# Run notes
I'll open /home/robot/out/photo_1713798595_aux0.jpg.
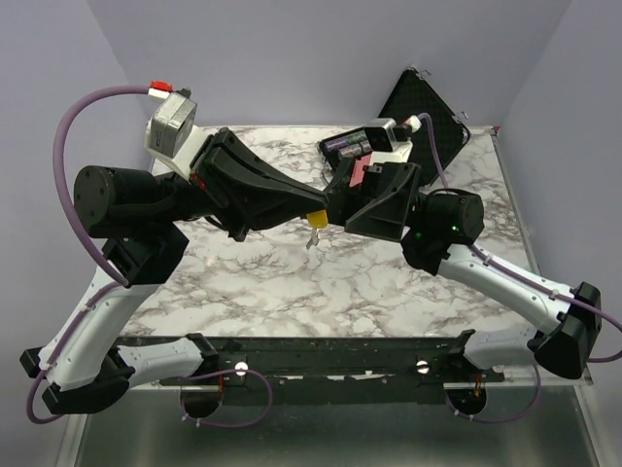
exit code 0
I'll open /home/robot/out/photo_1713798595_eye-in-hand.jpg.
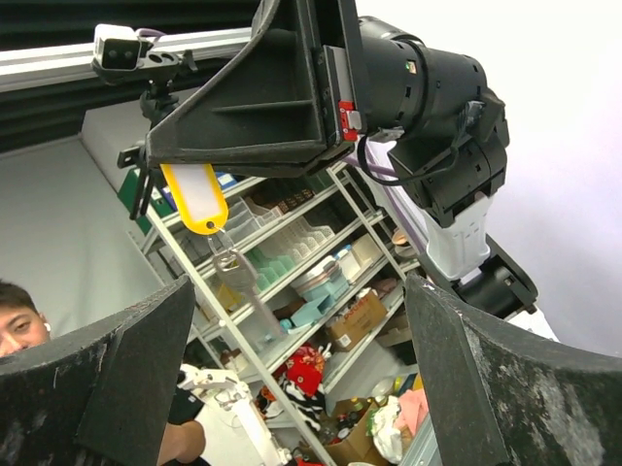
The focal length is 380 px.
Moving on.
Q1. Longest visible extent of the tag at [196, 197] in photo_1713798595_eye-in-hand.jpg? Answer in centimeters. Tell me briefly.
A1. Roughly 3.5 centimetres.

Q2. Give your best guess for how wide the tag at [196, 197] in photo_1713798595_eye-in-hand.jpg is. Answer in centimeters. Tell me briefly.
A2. Probably around 2.2 centimetres.

